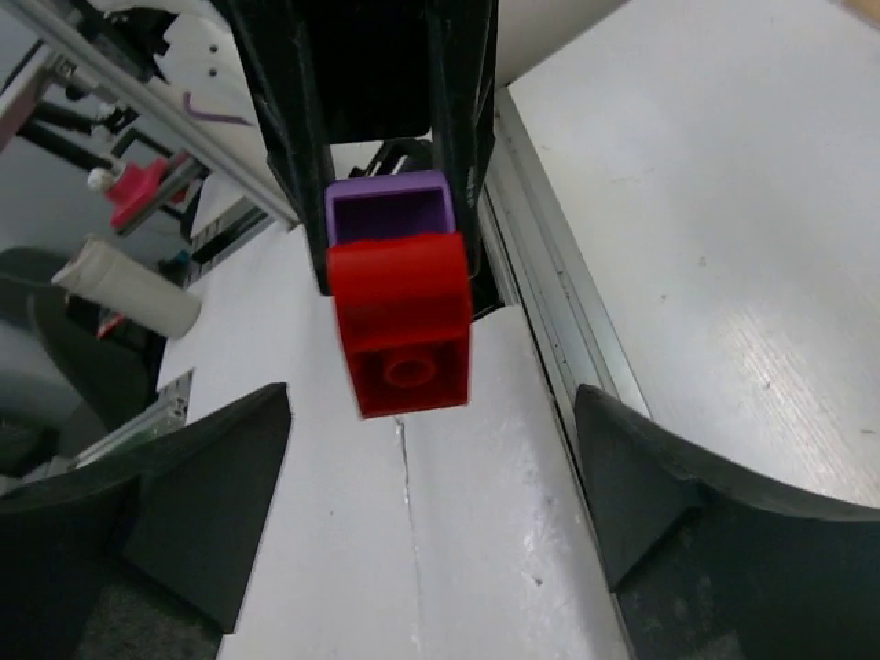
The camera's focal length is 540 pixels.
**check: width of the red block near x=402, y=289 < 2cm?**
no

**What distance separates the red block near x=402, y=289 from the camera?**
12.4cm

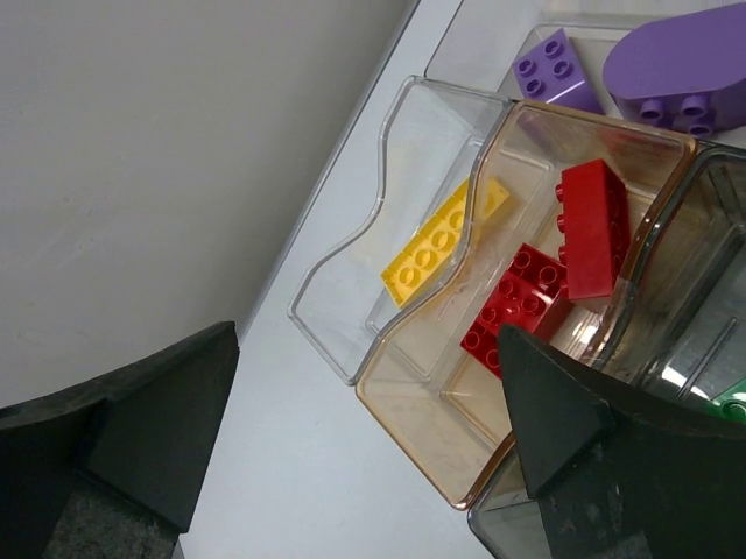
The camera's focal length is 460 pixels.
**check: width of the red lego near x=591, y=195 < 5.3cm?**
yes

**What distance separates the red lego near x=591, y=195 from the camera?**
20.0cm

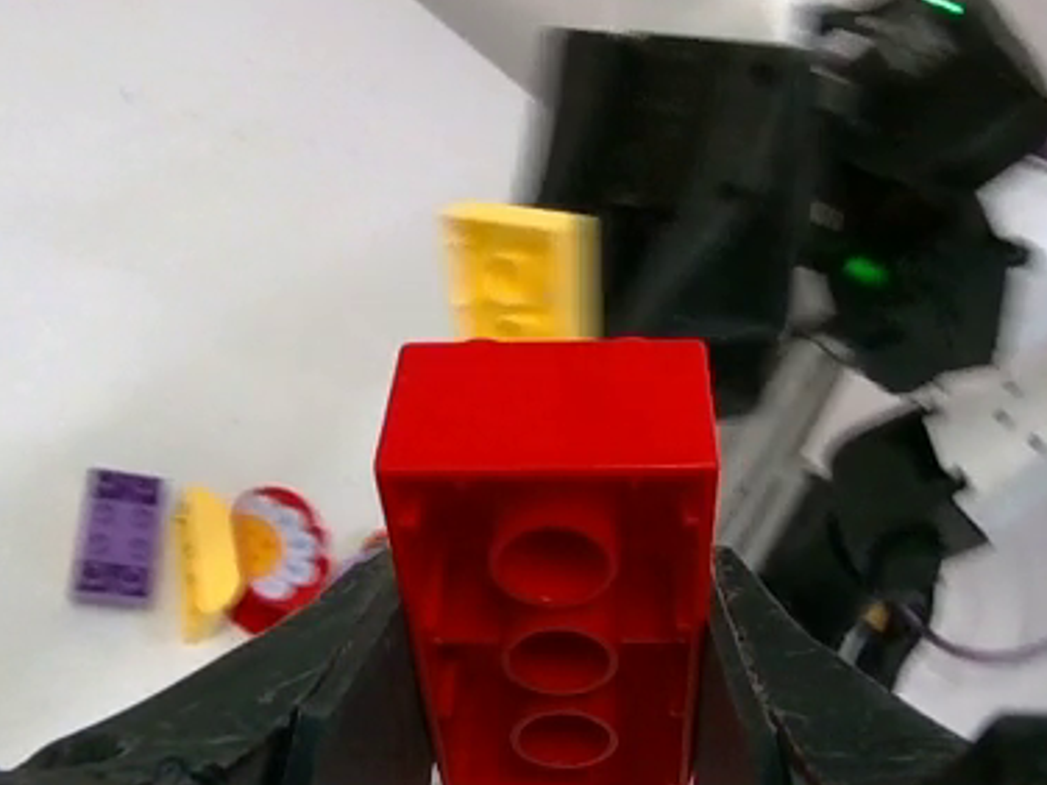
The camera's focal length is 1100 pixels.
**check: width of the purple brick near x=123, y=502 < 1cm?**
no

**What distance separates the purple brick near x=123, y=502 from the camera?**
48.1cm

